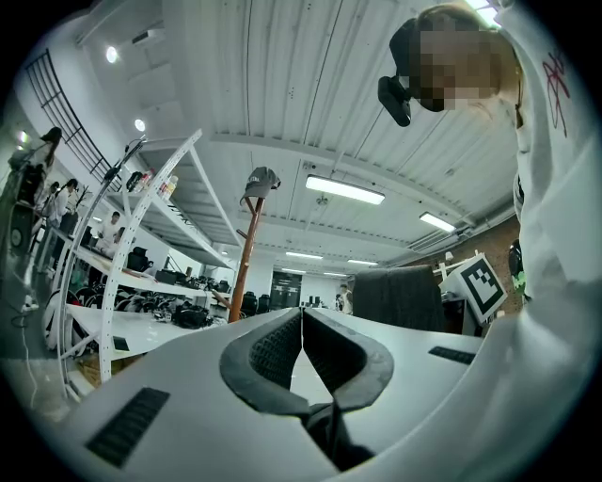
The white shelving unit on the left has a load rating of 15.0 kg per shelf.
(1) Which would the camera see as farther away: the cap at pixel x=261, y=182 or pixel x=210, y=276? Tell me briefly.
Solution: Pixel x=210, y=276.
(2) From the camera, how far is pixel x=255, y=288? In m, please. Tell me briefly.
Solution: 5.33 m from the camera.
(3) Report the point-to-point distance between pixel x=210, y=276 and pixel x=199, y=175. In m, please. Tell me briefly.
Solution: Looks like 1.91 m.
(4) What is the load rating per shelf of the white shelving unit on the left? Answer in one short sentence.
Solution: The load rating is 15.0 kg per shelf.
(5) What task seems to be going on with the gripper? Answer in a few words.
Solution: Unclear; no object is being handled
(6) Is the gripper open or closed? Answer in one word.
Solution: Closed
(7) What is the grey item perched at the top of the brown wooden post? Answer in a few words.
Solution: A baseball cap
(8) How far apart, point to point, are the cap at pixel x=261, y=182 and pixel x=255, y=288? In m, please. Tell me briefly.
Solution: Close to 5.47 m.
